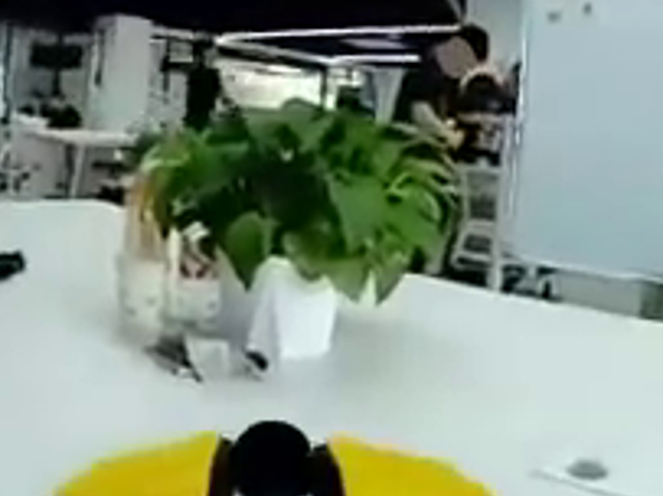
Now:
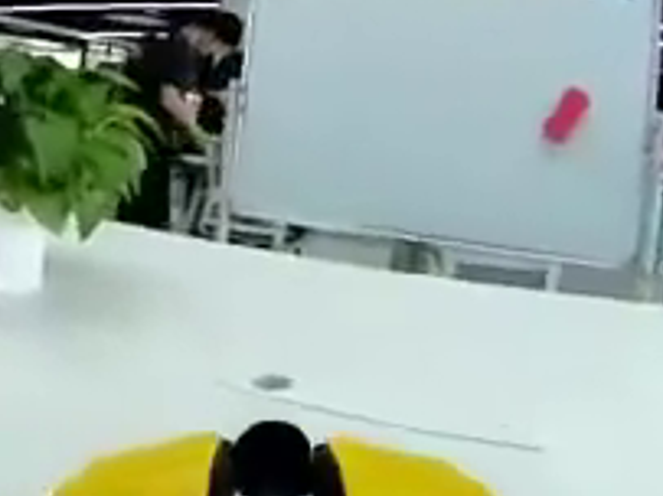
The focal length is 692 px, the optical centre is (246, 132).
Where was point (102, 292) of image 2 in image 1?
[382, 350]
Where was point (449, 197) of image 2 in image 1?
out of view
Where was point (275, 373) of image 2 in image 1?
[587, 457]
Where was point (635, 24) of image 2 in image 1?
out of view
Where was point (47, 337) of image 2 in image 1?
[346, 417]
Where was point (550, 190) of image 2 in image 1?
out of view
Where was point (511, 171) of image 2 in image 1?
out of view
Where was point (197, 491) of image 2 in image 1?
on the gripper
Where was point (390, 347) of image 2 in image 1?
out of view
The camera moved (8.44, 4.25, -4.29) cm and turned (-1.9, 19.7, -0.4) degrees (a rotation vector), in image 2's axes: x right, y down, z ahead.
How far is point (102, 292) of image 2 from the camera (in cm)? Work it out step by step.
Match in image 1: (382, 350)
Lens distortion: too large to triangulate
Depth by eye ≈ 87.8 cm
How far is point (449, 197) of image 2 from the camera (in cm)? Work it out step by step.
Match in image 1: out of view, so can't triangulate
Depth by eye ≈ 137.3 cm
